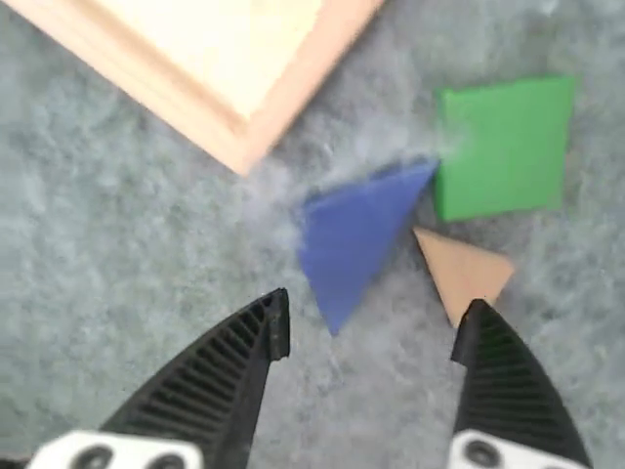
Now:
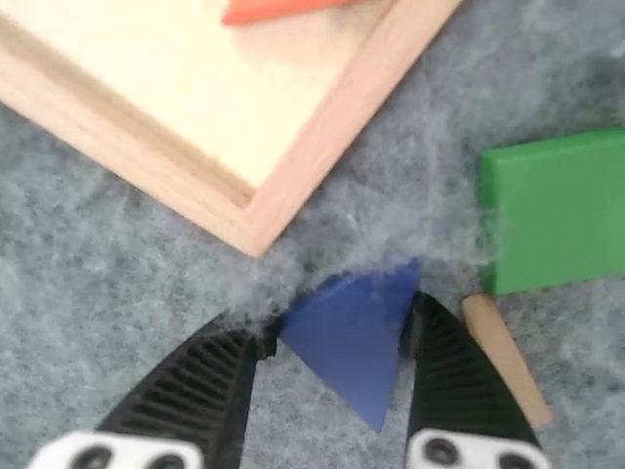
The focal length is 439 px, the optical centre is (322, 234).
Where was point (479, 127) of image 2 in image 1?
[435, 70]
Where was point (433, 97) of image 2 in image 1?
[396, 39]
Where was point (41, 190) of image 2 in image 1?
[64, 112]
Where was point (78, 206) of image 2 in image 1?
[94, 127]
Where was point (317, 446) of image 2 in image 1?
[296, 361]
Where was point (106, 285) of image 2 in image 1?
[115, 201]
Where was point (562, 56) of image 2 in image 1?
[502, 10]
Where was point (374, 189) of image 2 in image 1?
[347, 122]
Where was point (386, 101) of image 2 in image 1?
[357, 44]
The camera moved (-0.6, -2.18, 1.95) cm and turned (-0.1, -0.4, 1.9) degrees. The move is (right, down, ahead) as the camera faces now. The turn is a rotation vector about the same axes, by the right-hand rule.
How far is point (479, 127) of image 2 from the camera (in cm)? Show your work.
In image 1: (435, 70)
Lens distortion: small
Corrected for the turn = (435, 70) rotated by (0.1, 0.4, -1.9) degrees = (433, 65)
Shift in y = 65 - 127 = -62 px
Pixels from centre = 65 - 234 = -169 px
Depth = (focal length · move down - pixels from centre · move ahead) / shift = (439 · (-2.18) - (-169) · 1.95) / (-62) = (-957.02 - (-329.55)) / (-62) = -627.47 / (-62) = 10.1 cm
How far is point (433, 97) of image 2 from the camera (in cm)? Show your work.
In image 1: (396, 39)
Lens distortion: small
Corrected for the turn = (396, 39) rotated by (0.1, 0.4, -1.9) degrees = (393, 35)
Shift in y = 35 - 97 = -62 px
Pixels from centre = 35 - 234 = -199 px
Depth = (focal length · move down - pixels from centre · move ahead) / shift = (439 · (-2.18) - (-199) · 1.95) / (-62) = (-957.02 - (-388.05)) / (-62) = -568.97 / (-62) = 9.2 cm
